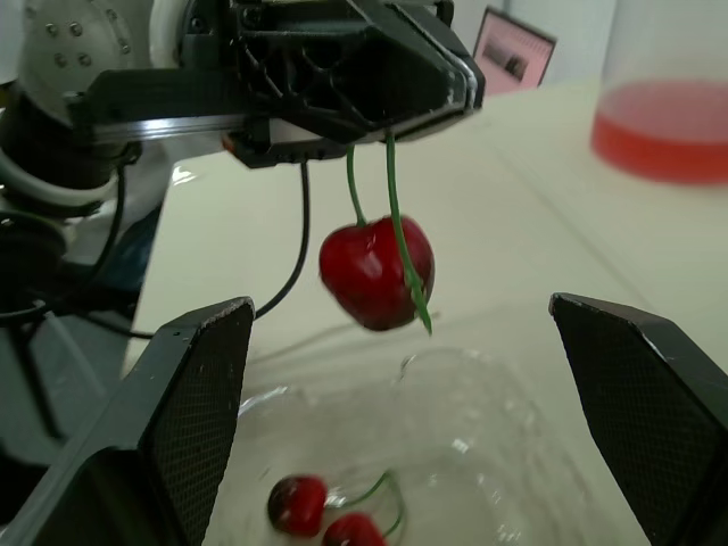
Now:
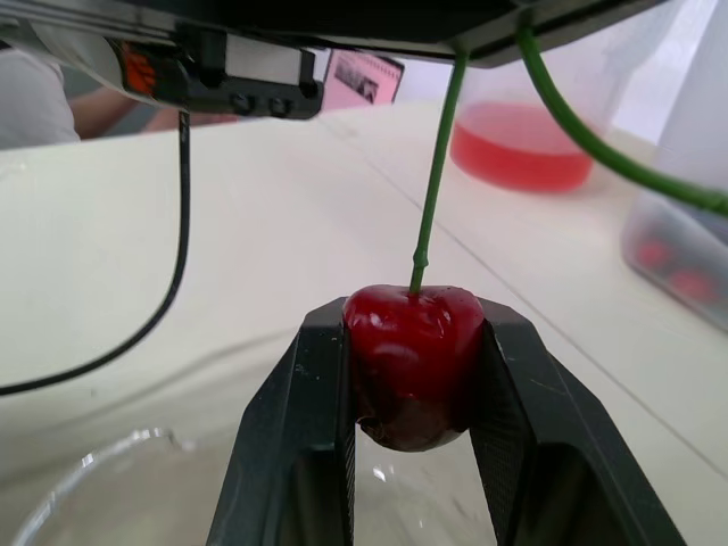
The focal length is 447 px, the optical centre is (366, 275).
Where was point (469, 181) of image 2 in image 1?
[609, 174]
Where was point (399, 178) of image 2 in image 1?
[529, 171]
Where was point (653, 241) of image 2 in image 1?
out of view
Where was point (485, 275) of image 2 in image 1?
[603, 276]
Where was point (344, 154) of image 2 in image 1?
[475, 147]
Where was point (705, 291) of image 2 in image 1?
out of view
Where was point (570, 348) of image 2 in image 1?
hidden
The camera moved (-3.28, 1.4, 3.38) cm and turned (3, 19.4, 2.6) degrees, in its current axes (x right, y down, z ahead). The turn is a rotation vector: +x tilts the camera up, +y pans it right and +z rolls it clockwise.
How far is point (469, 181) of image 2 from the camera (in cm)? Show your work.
In image 1: (609, 174)
Lens distortion: small
With the camera's turn undone = (609, 174) rotated by (-3, -19.4, -2.6) degrees = (433, 202)
Shift in x = 433 − 469 = -36 px
Pixels from centre = 433 − 366 = 67 px
Depth = (focal length × move right − pixels from centre × move ahead) ÷ shift = (447 × (-3.28) − 67 × 3.38) ÷ (-36) = (-1466.16 − 226.46) ÷ (-36) = -1692.62 ÷ (-36) = 47.0 cm
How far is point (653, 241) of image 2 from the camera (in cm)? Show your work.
In image 1: out of view, so can't triangulate
Depth ≈ 34.5 cm
